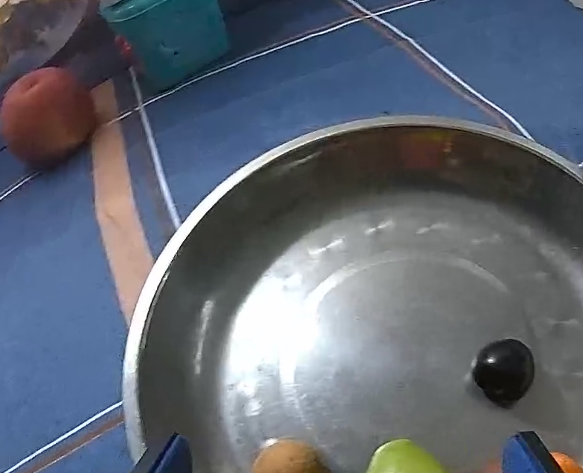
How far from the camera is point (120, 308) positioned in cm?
22.9

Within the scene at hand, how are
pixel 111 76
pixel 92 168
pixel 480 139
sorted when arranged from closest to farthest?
pixel 480 139, pixel 92 168, pixel 111 76

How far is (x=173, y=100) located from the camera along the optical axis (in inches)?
12.91

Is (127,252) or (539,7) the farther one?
(539,7)

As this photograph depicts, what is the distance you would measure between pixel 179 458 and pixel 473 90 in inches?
10.66

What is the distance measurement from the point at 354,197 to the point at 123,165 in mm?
160

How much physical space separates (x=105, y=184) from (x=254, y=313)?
0.149 m

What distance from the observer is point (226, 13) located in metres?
0.394

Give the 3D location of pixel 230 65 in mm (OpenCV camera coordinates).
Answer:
(-49, -135, 341)

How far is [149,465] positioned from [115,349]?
141mm

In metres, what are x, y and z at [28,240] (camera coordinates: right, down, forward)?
(-0.182, -0.005, 0.280)

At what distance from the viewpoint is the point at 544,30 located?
30.8 cm

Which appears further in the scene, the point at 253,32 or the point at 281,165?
the point at 253,32

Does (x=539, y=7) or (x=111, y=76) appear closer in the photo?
(x=539, y=7)

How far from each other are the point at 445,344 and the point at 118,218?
0.196 m

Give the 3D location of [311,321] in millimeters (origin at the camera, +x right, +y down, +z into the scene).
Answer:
(9, 38, 204)

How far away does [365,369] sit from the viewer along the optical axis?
7.31 inches

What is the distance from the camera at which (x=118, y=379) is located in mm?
207

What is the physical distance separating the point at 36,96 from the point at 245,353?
247 millimetres

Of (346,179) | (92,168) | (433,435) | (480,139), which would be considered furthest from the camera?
(92,168)

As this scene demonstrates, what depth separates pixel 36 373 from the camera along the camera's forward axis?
219 millimetres

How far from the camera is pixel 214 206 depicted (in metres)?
0.213

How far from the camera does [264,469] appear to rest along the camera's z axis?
0.500 feet
